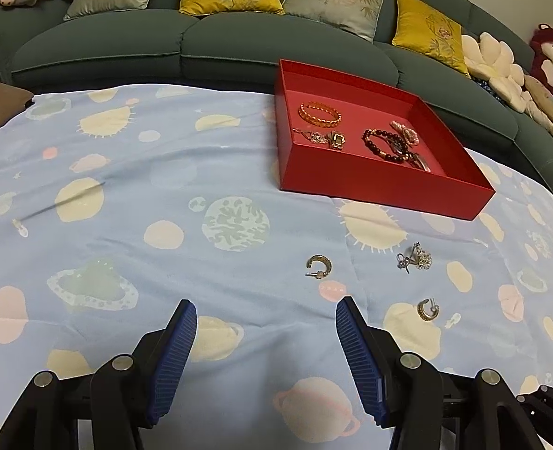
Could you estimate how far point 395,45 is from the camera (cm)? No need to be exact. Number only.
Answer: 102
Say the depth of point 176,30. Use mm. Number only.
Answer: 707
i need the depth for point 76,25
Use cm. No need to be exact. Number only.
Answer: 67
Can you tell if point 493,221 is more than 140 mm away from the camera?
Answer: Yes.
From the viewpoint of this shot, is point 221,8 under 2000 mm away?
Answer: Yes.
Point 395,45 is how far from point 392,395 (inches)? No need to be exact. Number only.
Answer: 54
